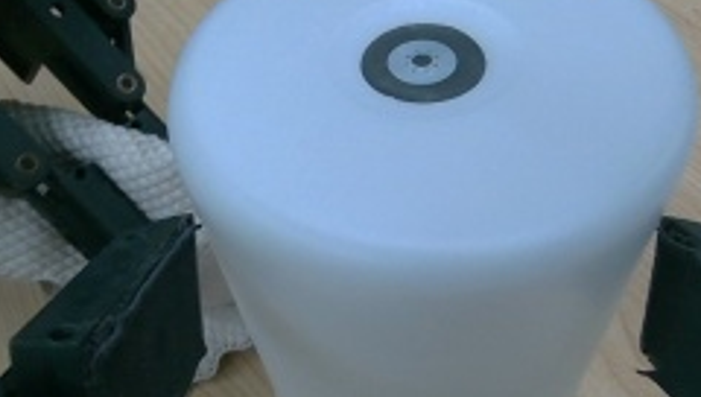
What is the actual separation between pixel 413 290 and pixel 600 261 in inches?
0.88

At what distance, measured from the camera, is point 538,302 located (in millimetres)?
87

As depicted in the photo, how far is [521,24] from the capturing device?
8.7cm

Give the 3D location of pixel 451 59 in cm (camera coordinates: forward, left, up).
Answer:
(8.4, -1.3, 1.8)

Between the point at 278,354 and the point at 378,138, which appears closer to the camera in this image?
the point at 378,138

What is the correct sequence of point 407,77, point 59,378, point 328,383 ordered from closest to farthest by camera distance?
point 59,378
point 407,77
point 328,383

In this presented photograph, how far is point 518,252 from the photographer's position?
0.251 feet

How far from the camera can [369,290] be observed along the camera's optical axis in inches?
2.98

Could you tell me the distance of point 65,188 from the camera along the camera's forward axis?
14.9cm

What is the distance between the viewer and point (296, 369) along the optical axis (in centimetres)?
11.9

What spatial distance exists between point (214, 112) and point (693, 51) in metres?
0.259

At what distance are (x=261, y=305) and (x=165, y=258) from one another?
0.050ft

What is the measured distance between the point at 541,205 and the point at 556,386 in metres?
0.064

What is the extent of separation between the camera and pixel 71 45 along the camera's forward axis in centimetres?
15.7

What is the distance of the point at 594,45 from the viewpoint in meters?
0.097

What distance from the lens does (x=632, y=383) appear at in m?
0.183

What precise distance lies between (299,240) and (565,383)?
8.0 centimetres

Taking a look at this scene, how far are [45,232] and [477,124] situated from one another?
13.0cm

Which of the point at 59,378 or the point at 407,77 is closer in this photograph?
the point at 59,378

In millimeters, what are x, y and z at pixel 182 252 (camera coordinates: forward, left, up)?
(87, 23, -7)

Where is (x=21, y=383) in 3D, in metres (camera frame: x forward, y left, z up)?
(0.063, 0.033, -0.019)

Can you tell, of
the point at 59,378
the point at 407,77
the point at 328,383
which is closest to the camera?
the point at 59,378

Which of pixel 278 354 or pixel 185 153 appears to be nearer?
pixel 185 153
